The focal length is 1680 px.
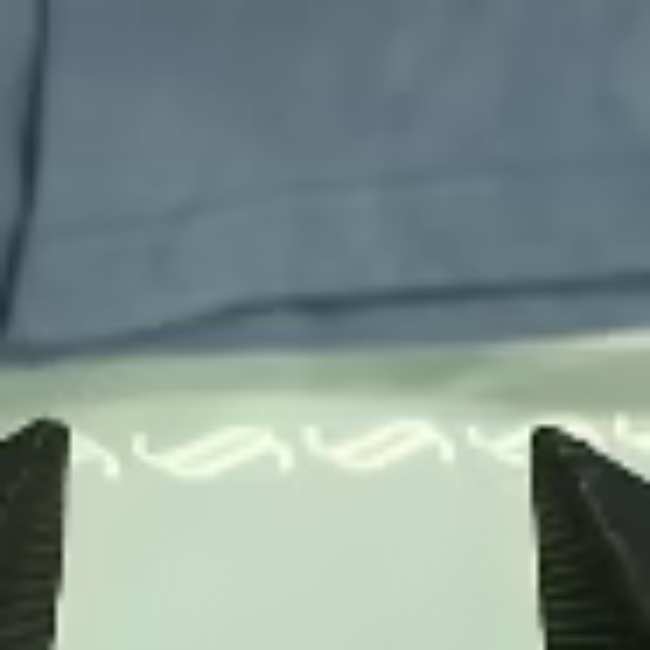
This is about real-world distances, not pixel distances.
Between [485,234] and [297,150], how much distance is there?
0.04 m

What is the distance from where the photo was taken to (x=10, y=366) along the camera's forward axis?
0.30m

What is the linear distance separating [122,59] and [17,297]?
0.05 metres

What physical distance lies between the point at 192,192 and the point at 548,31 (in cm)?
8.2

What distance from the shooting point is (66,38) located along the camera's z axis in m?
0.30

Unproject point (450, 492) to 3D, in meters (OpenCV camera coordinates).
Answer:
(0.025, 0.033, 0.334)

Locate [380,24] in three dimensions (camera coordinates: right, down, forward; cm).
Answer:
(1.1, -5.9, 32.5)

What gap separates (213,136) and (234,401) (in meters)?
0.05

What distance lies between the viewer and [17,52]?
0.987ft

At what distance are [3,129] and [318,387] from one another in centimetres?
7.7

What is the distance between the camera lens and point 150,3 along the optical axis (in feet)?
1.01

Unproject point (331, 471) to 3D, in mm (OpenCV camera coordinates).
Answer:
(1, 28, 325)

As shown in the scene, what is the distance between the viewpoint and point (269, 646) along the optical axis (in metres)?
0.32

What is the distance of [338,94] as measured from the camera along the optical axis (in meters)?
0.32

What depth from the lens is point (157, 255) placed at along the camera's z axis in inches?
12.25

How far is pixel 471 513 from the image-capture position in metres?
0.34

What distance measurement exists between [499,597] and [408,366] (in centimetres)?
5.1

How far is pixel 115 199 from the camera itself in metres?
0.31
